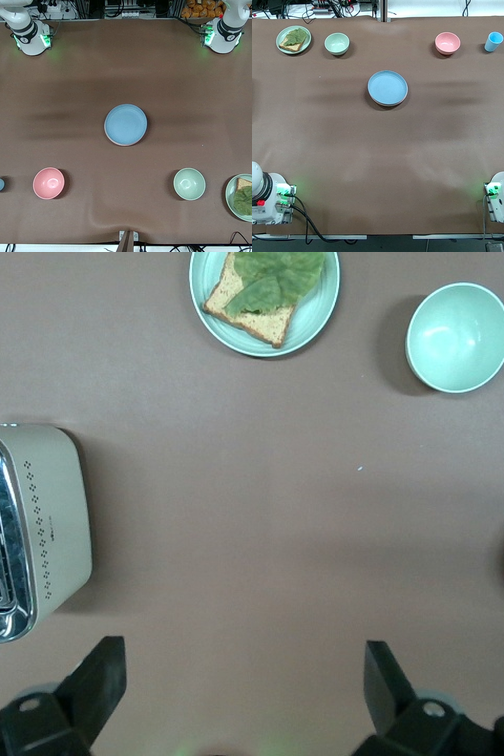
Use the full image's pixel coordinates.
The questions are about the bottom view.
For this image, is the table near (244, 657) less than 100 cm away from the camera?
Yep
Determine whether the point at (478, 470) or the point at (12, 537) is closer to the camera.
point at (12, 537)
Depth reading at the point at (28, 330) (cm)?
58.4
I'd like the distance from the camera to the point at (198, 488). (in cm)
61.5
